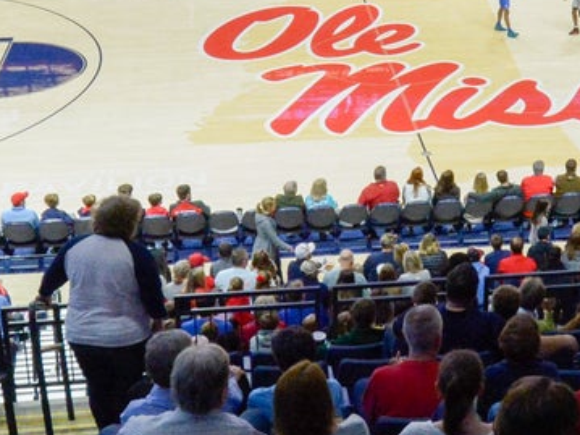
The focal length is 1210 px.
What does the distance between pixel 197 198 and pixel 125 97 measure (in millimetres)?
4050

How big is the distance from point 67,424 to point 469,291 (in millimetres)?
3117

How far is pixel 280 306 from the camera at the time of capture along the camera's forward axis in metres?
8.42

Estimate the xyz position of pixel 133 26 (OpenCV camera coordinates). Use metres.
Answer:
(-2.84, -3.56, 22.65)

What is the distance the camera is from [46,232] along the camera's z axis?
13548 mm

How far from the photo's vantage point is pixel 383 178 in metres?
14.2

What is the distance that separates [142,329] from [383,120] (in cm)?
1167

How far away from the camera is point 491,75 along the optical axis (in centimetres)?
1970

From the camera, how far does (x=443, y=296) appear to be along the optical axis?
8730mm

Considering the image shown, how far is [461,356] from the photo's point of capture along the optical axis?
14.9 ft

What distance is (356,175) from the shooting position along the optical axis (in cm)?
1613

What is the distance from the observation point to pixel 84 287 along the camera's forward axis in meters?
6.56

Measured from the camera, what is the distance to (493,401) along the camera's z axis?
230 inches

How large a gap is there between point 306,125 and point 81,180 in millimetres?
3469

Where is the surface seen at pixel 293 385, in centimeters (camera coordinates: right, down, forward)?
(3, 59, 444)

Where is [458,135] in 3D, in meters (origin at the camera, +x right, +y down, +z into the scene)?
(2.45, -1.19, 17.28)

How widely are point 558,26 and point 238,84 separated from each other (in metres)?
6.76

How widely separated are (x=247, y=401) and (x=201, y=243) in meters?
7.97
